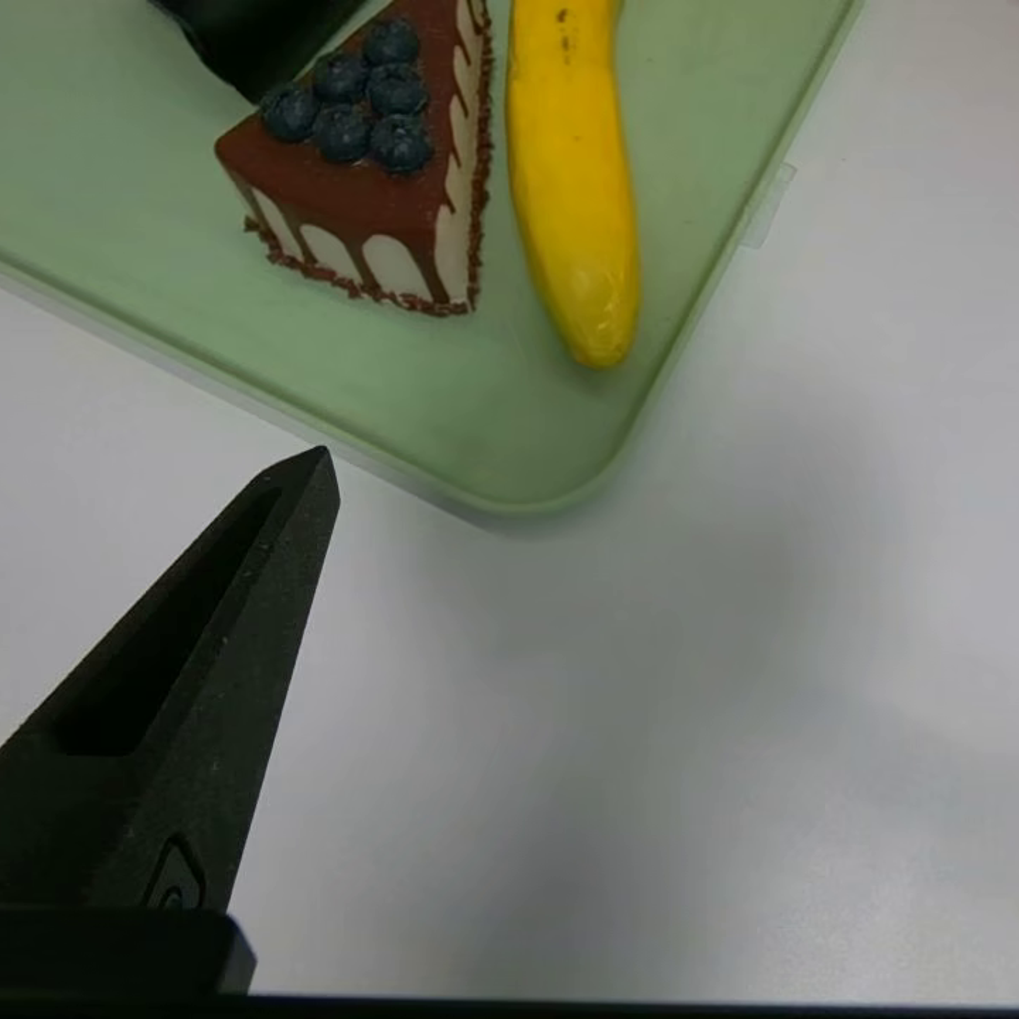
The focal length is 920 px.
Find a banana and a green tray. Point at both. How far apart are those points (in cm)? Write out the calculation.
Banana: pixel (563, 122), depth ≈ 24.8 cm
Green tray: pixel (16, 118), depth ≈ 30.5 cm
Offset in the image plane ≈ 18.8 cm
Depth offset = 30.5 − 24.8 = 5.7 cm
Total distance = √(offset in the image plane² + depth offset²) = √(18.8² + 5.7²) = 19.6 cm
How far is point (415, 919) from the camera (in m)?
0.24
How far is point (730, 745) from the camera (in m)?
0.25
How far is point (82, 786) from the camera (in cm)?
6.7
